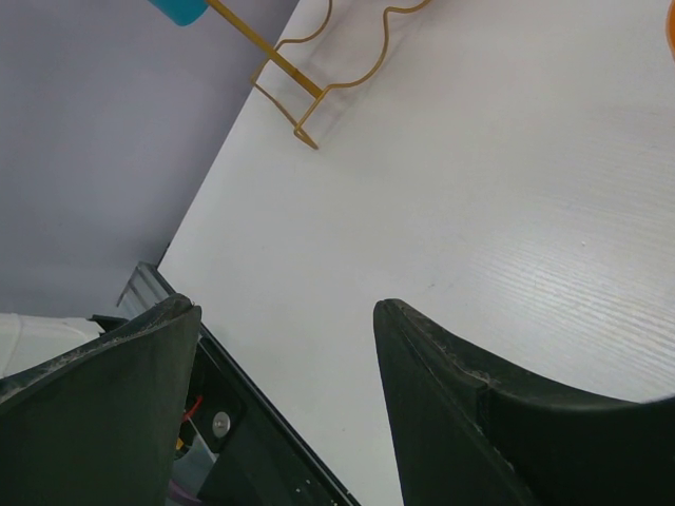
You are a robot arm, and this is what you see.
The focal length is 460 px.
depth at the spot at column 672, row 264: 13 inches.
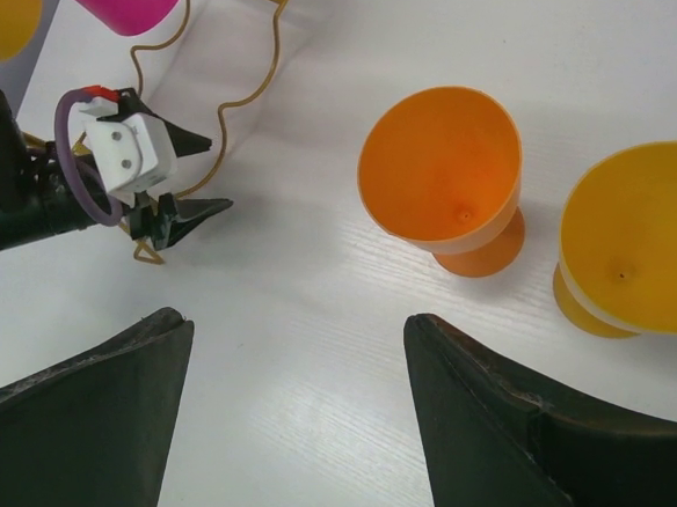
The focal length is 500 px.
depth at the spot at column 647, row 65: 15 inches.
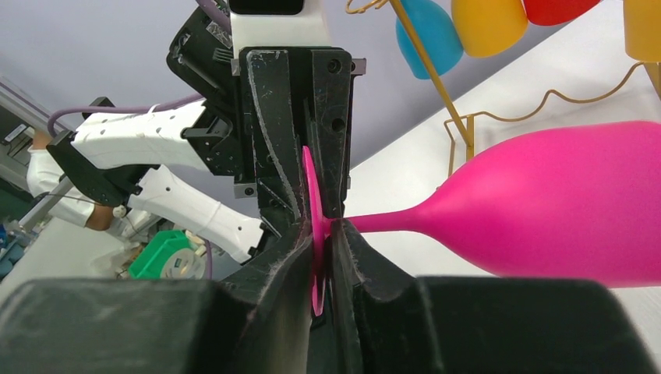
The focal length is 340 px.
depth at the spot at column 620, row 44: 21 inches.
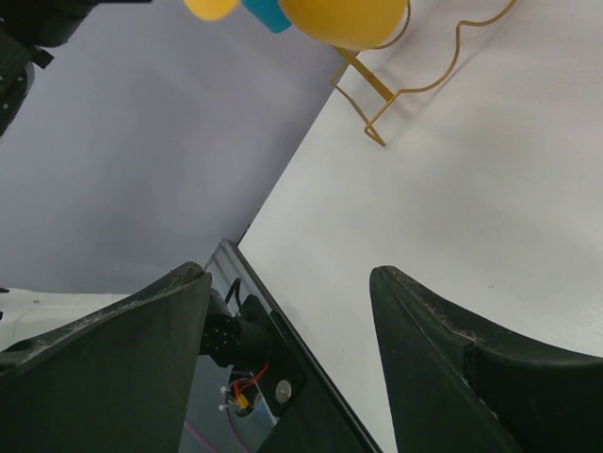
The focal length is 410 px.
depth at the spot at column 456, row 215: 17 inches.
